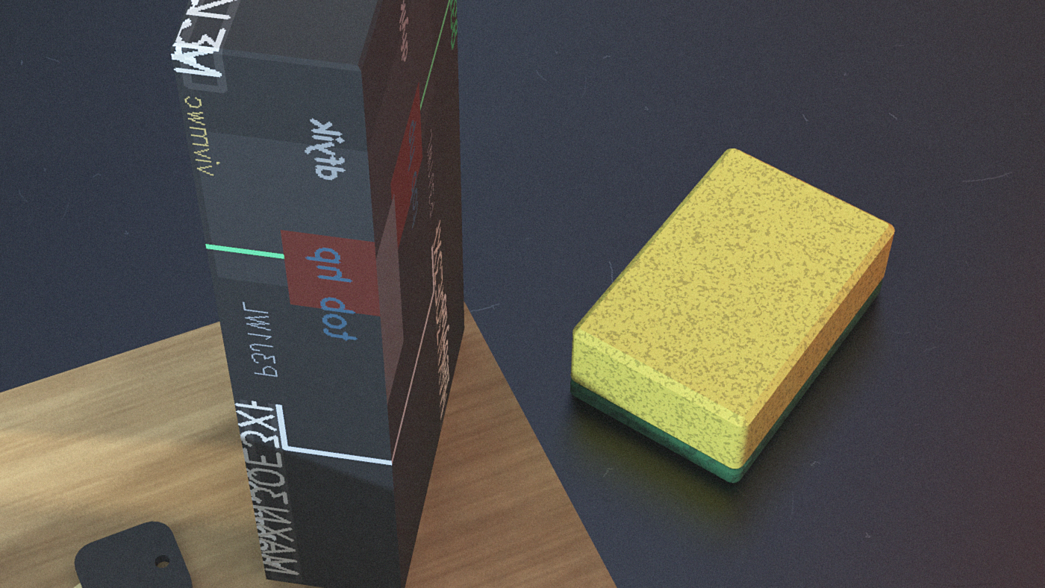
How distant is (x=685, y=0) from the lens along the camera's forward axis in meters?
0.675

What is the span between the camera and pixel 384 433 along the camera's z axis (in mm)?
467

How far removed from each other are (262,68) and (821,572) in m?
0.236

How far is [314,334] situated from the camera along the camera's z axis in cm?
44.0

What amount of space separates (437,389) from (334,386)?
88 millimetres

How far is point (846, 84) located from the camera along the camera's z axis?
65.0 centimetres

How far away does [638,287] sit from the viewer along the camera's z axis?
0.557m

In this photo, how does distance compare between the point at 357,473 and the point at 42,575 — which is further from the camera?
the point at 42,575

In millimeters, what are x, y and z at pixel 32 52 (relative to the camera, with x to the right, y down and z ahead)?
(-163, -80, 656)

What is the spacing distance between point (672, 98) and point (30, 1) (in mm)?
220

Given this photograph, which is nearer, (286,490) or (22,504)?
(286,490)

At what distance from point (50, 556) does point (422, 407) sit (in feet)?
0.364

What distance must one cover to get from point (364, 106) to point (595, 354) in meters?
0.182

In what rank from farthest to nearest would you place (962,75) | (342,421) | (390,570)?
1. (962,75)
2. (390,570)
3. (342,421)

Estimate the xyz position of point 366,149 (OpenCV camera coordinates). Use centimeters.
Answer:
(-3.1, -2.8, 39.0)

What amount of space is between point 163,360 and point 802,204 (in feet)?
0.630

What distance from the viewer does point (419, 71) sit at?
0.441 meters

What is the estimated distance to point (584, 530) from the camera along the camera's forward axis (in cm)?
54.1

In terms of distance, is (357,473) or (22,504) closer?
(357,473)

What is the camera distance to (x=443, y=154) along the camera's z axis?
49.3 centimetres

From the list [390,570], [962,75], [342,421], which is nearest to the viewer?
[342,421]

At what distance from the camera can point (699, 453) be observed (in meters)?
0.551

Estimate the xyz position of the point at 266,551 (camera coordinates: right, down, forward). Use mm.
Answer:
(-67, 68, 518)
